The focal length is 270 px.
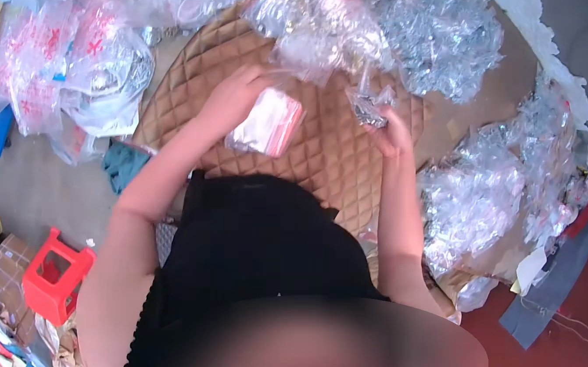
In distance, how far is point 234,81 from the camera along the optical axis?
1.286 ft

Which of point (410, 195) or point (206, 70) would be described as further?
point (206, 70)

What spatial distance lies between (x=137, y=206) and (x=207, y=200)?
0.133m

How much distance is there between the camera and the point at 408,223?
0.445m

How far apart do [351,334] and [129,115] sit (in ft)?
1.856

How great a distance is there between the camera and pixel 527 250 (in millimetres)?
989

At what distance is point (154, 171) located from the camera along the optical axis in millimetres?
337

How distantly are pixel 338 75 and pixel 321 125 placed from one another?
0.410 ft

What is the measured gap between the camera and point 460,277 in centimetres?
120.9

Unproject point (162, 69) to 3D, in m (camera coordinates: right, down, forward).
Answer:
(-0.305, -0.256, 0.525)

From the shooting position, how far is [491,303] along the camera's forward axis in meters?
1.207

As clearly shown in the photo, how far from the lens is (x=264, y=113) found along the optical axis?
0.556m

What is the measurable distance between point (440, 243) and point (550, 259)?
103.6 centimetres

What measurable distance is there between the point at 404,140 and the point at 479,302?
148.6 cm

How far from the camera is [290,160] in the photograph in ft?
2.030

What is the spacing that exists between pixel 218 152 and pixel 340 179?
0.305 meters

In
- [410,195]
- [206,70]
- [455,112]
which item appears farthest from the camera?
[455,112]

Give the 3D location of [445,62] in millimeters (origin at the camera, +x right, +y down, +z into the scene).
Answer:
(368, -298, 540)

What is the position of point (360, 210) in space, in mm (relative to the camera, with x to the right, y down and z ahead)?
(177, 73, 706)

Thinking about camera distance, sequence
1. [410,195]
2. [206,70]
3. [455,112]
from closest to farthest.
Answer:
[410,195], [206,70], [455,112]

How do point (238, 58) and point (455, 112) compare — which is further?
point (455, 112)

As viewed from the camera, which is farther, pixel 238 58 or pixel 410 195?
pixel 238 58

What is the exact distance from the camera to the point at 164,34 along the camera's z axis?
1.569 ft
